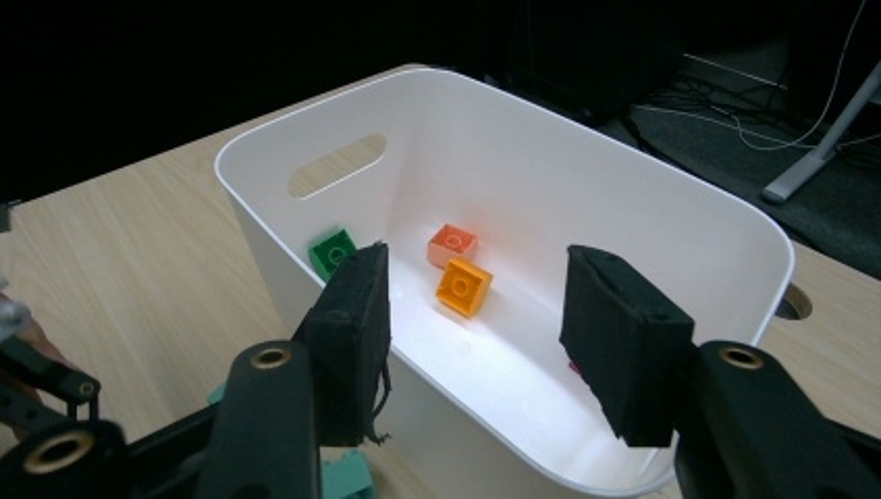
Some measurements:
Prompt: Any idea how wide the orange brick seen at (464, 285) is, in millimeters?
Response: roughly 35 mm

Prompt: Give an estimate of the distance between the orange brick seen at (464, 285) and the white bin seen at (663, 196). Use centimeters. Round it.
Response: roughly 15 cm

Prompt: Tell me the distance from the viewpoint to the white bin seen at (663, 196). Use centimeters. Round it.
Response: roughly 25 cm

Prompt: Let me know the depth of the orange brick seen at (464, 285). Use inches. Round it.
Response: roughly 13 in

